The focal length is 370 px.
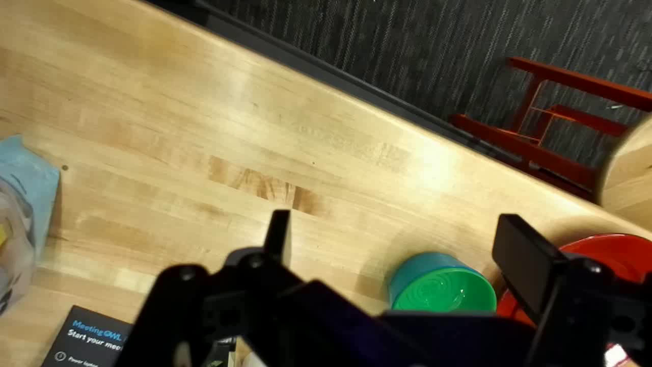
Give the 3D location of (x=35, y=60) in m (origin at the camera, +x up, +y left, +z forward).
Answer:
(0.107, 0.252, 0.324)

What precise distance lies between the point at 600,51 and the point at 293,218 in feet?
5.048

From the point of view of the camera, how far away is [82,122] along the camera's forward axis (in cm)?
34.6

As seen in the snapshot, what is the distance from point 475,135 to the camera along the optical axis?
1304 mm

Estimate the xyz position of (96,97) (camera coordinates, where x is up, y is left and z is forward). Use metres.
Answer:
(0.079, 0.209, 0.340)

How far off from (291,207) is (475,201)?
0.686 ft

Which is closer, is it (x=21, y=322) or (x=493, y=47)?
(x=21, y=322)

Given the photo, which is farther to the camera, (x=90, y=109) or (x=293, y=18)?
(x=293, y=18)

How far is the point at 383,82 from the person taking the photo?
1.308 meters

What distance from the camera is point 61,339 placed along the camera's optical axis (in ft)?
1.364

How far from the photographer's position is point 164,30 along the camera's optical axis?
1.069 feet

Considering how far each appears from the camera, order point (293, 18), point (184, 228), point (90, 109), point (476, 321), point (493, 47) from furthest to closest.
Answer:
point (493, 47), point (293, 18), point (184, 228), point (90, 109), point (476, 321)

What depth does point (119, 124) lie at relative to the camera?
35.1 centimetres

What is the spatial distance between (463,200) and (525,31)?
119.2 cm

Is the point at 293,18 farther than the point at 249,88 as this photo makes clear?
Yes

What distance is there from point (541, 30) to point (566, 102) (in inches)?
12.64

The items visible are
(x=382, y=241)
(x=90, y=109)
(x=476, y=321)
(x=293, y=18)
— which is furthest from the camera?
(x=293, y=18)

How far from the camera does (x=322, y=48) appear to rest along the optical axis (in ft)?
4.058

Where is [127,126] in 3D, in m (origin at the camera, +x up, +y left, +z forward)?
(0.054, 0.187, 0.352)

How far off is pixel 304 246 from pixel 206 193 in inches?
4.78

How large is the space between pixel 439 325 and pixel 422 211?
340mm

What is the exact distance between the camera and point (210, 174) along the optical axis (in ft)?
1.237

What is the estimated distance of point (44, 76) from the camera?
329mm
